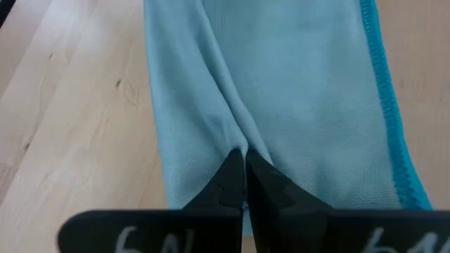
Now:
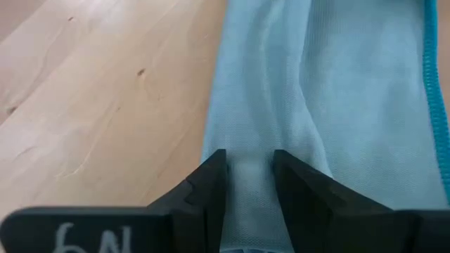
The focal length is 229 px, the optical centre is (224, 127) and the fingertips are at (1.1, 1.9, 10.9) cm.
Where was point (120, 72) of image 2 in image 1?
[101, 88]
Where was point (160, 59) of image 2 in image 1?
[131, 64]
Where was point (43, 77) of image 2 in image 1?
[43, 112]
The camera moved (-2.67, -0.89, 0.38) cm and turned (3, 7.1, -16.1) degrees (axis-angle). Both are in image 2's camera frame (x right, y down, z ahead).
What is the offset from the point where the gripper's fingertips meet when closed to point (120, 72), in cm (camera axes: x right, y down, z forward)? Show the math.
Same point in image 1: (101, 88)
Lens distortion: small
With the camera's turn undone = (101, 88) rotated by (-3, -7.1, 16.1) degrees = (79, 59)
Parallax in x = 79 - 120 = -41 px
Pixels from centre = 79 - 224 = -145 px
Depth = (focal length * move right - pixels from centre * move ahead) / parallax = (229 * (-2.67) - (-145) * 0.38) / (-41) = (-611.43 - (-55.1)) / (-41) = -556.33 / (-41) = 13.6 cm
Right of the camera = (x - centre x) * depth / focal length = (120 - 224) * 13.6 / 229 = -6.2 cm
Down from the camera = (y - centre y) * depth / focal length = (72 - 127) * 13.6 / 229 = -3.3 cm
Offset = (right, down, depth) - fingertips = (-6.2, -3.3, 13.6) - (1.1, 1.9, 10.9) = (-7.3, -5.2, 2.7) cm
Between the fingers? no
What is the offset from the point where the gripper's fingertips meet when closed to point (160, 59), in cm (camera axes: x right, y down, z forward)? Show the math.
Same point in image 1: (131, 64)
Lens distortion: small
With the camera's turn undone = (131, 64) rotated by (-3, -7.1, 16.1) degrees = (119, 45)
Parallax in x = 119 - 160 = -41 px
Pixels from centre = 119 - 224 = -105 px
Depth = (focal length * move right - pixels from centre * move ahead) / parallax = (229 * (-2.67) - (-105) * 0.38) / (-41) = (-611.43 - (-39.9)) / (-41) = -571.53 / (-41) = 13.9 cm
Right of the camera = (x - centre x) * depth / focal length = (160 - 224) * 13.9 / 229 = -3.9 cm
Down from the camera = (y - centre y) * depth / focal length = (59 - 127) * 13.9 / 229 = -4.1 cm
Offset = (right, down, depth) - fingertips = (-3.9, -4.1, 13.9) - (1.1, 1.9, 10.9) = (-5.0, -6.0, 3.0) cm
Between the fingers? no
